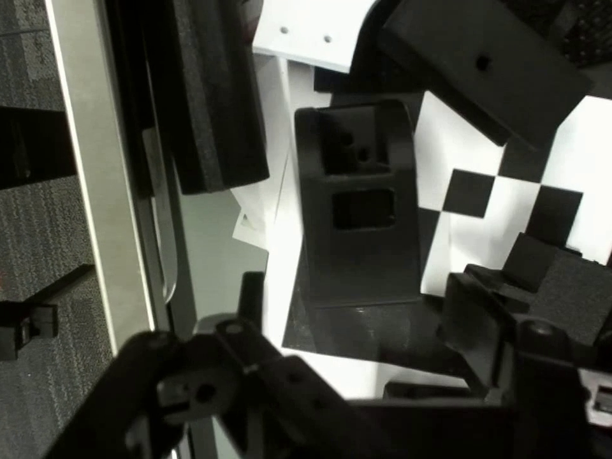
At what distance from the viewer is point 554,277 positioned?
0.667ft

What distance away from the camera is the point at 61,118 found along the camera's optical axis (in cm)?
55.1

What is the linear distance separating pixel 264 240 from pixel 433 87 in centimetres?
10.6

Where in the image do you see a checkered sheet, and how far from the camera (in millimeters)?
(504,210), 232 millimeters

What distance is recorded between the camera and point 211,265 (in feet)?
0.776

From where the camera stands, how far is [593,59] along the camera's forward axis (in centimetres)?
21.9

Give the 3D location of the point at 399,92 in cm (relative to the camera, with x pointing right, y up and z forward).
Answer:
(4.3, 6.3, 21.9)

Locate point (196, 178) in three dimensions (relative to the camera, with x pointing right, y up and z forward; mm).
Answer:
(-46, 21, 190)

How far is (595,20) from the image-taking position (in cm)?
21.6

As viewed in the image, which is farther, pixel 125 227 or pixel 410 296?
pixel 410 296

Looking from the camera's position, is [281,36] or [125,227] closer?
[125,227]

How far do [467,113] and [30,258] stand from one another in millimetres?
1016

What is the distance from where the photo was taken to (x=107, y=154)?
0.154m

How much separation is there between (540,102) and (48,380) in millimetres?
1162

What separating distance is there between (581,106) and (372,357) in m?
0.154

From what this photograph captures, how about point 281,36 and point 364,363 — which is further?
point 364,363

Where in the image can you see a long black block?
(218, 96)

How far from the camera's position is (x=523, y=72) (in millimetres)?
191

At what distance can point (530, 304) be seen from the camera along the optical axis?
206 mm
